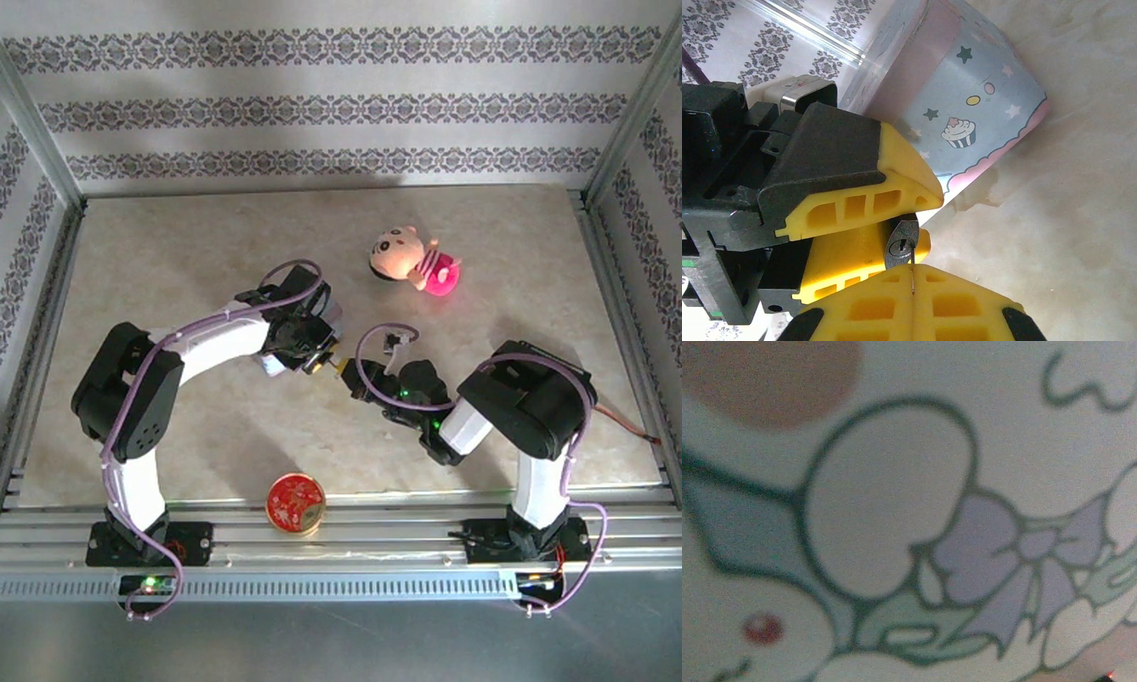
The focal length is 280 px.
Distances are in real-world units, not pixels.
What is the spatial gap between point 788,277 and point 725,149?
2.19 inches

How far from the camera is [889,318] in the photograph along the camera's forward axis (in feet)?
0.222

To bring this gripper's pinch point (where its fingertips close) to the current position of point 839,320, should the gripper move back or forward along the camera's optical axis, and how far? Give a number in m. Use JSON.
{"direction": "back", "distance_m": 0.033}

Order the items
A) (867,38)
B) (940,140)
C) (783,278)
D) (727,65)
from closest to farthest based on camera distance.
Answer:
(783,278) → (940,140) → (727,65) → (867,38)

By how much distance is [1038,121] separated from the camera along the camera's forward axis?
134 millimetres

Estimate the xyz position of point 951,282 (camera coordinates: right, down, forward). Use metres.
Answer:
(0.012, 0.030, 0.076)

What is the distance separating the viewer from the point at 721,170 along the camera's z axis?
0.092m

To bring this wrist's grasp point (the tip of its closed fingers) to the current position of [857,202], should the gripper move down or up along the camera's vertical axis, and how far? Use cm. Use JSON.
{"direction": "up", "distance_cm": 2.5}

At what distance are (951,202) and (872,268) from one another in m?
0.086

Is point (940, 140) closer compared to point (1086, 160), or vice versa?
point (1086, 160)

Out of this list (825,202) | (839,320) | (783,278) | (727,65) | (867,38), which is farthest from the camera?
(867,38)

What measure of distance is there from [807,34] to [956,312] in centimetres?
78.9

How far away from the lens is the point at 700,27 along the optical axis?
0.603 metres

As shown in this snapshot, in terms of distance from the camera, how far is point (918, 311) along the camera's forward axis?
63mm

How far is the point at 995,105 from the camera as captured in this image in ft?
0.409

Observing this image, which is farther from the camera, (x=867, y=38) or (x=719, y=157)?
(x=867, y=38)

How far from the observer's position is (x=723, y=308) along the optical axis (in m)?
0.110

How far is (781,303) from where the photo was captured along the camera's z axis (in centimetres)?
11.7

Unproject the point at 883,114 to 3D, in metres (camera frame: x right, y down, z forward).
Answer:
(-0.013, -0.028, 0.131)

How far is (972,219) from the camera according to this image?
0.546ft

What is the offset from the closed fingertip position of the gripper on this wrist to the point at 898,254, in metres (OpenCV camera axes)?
(-0.005, -0.001, 0.026)

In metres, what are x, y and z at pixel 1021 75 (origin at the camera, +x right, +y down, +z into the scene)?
(0.051, -0.045, 0.126)

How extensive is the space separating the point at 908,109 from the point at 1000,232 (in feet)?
0.257

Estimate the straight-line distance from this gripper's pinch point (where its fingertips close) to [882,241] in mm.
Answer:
32

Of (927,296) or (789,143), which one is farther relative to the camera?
(789,143)

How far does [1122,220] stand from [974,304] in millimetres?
70

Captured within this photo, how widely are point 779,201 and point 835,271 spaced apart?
45 mm
